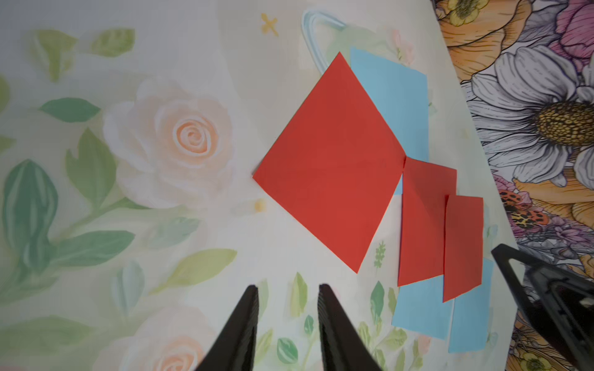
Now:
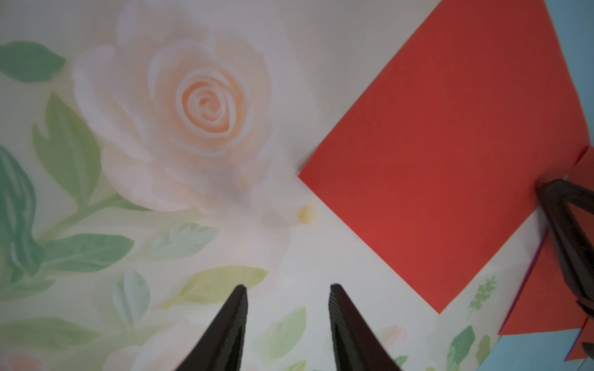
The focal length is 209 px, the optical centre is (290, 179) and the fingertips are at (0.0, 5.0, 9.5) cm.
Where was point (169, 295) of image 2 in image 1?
[160, 280]
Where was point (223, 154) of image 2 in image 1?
[203, 166]
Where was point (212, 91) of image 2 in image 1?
[196, 128]
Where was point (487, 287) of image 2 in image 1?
[381, 249]
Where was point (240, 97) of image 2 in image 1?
[213, 131]
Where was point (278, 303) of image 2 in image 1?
[245, 278]
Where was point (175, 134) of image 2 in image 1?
[171, 154]
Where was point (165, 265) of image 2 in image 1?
[158, 253]
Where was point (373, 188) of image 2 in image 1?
[300, 184]
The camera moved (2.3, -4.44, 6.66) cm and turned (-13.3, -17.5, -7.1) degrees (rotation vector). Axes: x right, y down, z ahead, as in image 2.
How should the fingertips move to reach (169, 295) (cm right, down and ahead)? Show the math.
Match in image 1: (160, 280)
Lens distortion: small
With the camera's turn undone = (160, 280) rotated by (13.3, 17.5, 7.1) degrees = (235, 207)
Disparity in y = 207 − 295 = -88 px
Pixels from centre = 207 − 179 = 28 px
Depth = (focal length × move down − pixels from centre × move ahead) / disparity = (209 × (-4.44) − 28 × 6.66) / (-88) = (-927.96 − 186.48) / (-88) = -1114.44 / (-88) = 12.7 cm
Right of the camera ≈ -7.4 cm
Down from the camera ≈ 6.6 cm
From the fingertips = (right, down, depth) − fingertips = (-7.4, 6.6, 12.7) − (0.0, 5.0, 9.5) = (-7.4, 1.6, 3.2) cm
Between the fingers? no
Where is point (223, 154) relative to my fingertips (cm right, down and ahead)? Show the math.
Match in image 1: (203, 166)
Lens distortion: small
With the camera's turn undone = (203, 166) rotated by (13.3, 17.5, 7.1) degrees = (274, 112)
Disparity in x = 274 − 223 = 51 px
Pixels from centre = 274 − 290 = -16 px
Depth = (focal length × move right − pixels from centre × move ahead) / disparity = (209 × 2.3 − (-16) × 6.66) / 51 = (480.7 − (-106.56)) / 51 = 587.26 / 51 = 11.5 cm
Right of the camera = (x − centre x) × depth / focal length = (223 − 290) × 11.5 / 209 = -3.7 cm
Down from the camera = (y − centre y) × depth / focal length = (154 − 179) × 11.5 / 209 = -1.4 cm
From the fingertips = (right, down, depth) − fingertips = (-3.7, -1.4, 11.5) − (0.0, 5.0, 9.5) = (-3.7, -6.4, 2.0) cm
Between the fingers? no
